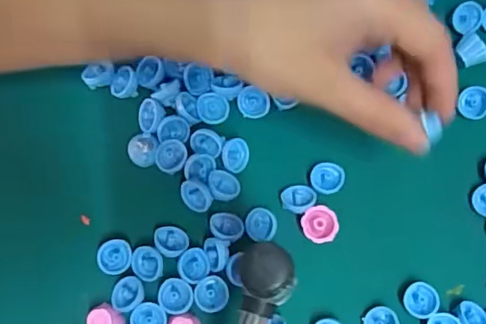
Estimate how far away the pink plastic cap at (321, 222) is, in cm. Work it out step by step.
Opposite edges: (299, 224), (339, 224)
Actual span ≈ 2.3 cm
Span in pixels = 339 - 299 = 40 px
Focal length ≈ 520 px
Distance = focal length · actual span / span in pixels = 520 · 2.3 / 40 = 29.9 cm
